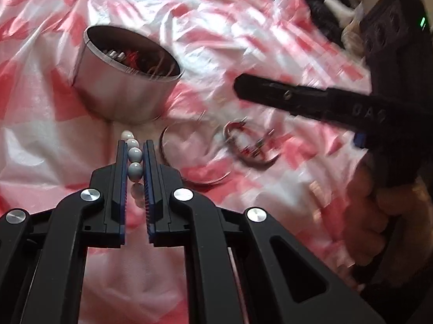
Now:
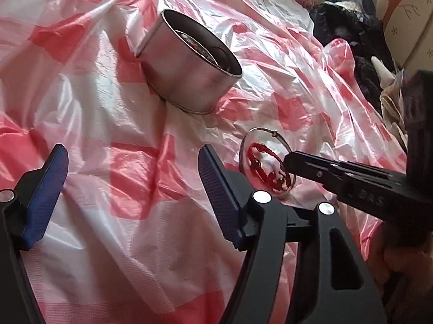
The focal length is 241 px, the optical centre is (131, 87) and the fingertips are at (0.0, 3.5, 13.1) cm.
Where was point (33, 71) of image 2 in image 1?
out of view
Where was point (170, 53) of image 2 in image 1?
[101, 75]
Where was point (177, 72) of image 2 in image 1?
[113, 92]
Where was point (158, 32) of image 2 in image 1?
[84, 58]
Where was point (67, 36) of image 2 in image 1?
out of view
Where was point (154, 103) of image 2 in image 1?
[99, 130]
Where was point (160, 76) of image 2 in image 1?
[99, 99]
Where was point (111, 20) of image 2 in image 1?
[41, 52]
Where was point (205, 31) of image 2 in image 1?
[135, 37]
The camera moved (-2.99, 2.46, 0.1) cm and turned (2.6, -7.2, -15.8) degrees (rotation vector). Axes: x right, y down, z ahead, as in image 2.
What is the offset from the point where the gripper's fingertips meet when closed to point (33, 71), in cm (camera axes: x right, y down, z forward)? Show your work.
Match in image 1: out of view, so can't triangulate
Depth by eye ≈ 15.3 cm
Right of the camera ≈ -6.6 cm
Down from the camera ≈ -1.1 cm
From the fingertips = (right, down, depth) - fingertips = (-6.6, -1.1, 15.3) - (0.0, 3.5, 13.1) = (-6.6, -4.6, 2.2) cm
Would closing now pinch that exact spot? no
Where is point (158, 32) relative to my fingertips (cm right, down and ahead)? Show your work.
Match in image 1: (84, 58)
Lens distortion: small
Corrected for the turn = (84, 58) rotated by (-2.6, 7.2, 15.8) degrees = (123, 62)
Shift in x = 123 - 158 = -35 px
Pixels from centre = 123 - 131 = -8 px
Depth = (focal length × move right - pixels from centre × move ahead) / shift = (241 × (-2.99) - (-8) × 0.1) / (-35) = (-720.59 - (-0.8)) / (-35) = -719.79 / (-35) = 20.6 cm
Right of the camera = (x - centre x) × depth / focal length = (158 - 131) × 20.6 / 241 = 2.3 cm
Down from the camera = (y - centre y) × depth / focal length = (32 - 87) × 20.6 / 241 = -4.7 cm
From the fingertips = (right, down, depth) - fingertips = (2.3, -4.7, 20.6) - (0.0, 3.5, 13.1) = (2.3, -8.2, 7.5) cm
Would closing now pinch that exact spot? no
